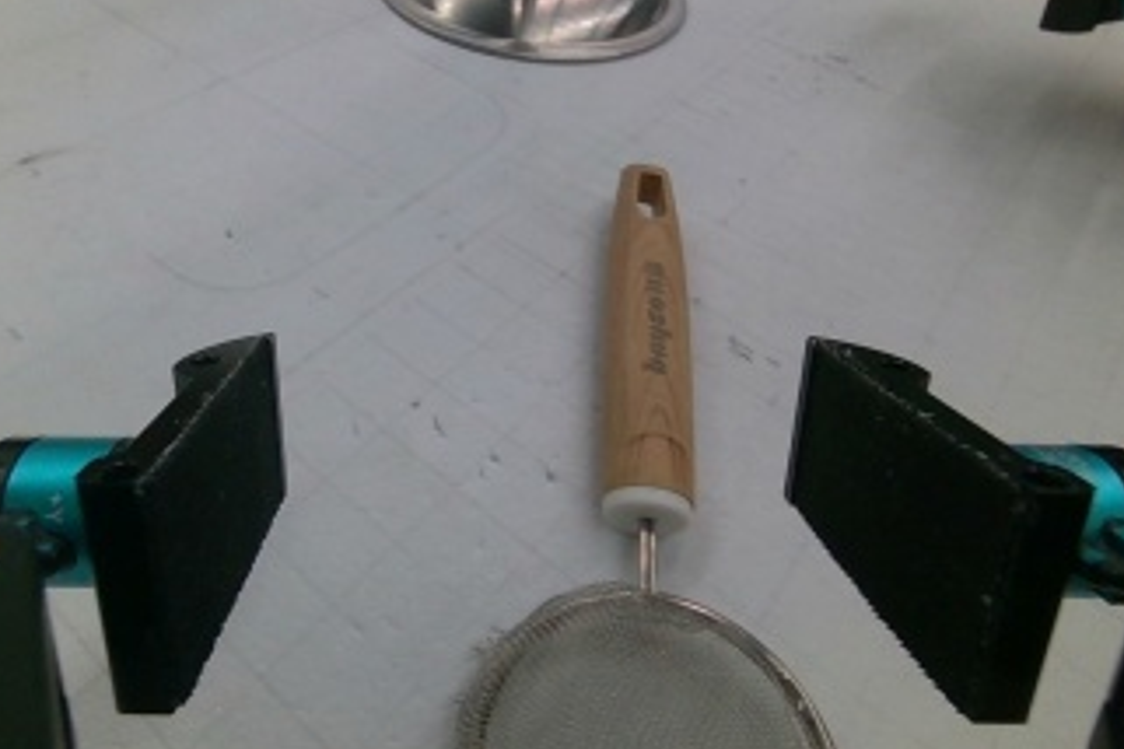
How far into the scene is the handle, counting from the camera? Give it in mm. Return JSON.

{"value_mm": 188}

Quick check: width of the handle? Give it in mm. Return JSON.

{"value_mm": 21}

